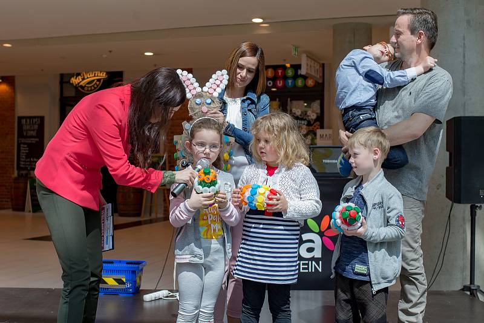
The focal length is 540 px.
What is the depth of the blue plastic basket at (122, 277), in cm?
377.3
